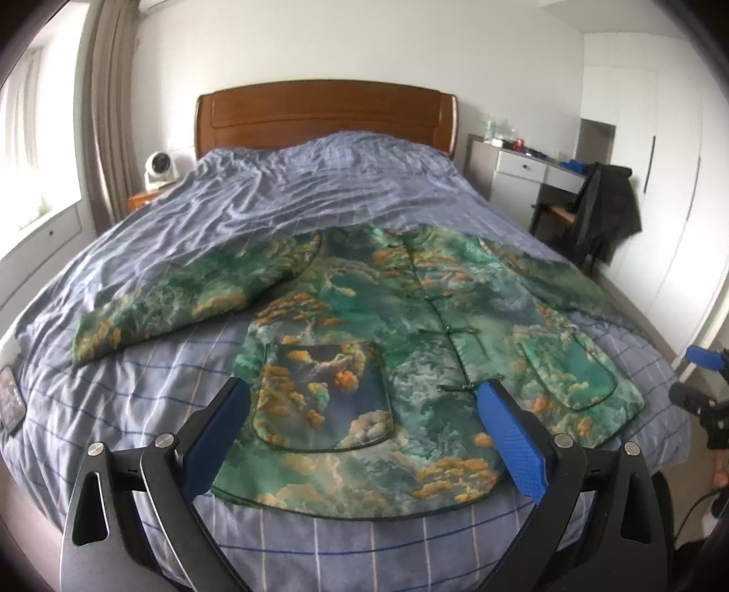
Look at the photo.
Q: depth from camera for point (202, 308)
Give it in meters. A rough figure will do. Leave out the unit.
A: 0.36
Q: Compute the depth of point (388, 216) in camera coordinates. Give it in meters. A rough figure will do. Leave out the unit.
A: 0.81
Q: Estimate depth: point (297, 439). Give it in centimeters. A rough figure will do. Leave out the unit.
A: 23
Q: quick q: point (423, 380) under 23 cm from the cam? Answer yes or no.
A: No
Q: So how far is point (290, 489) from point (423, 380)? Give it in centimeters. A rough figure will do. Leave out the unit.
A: 18
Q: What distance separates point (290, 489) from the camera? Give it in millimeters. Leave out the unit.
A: 190
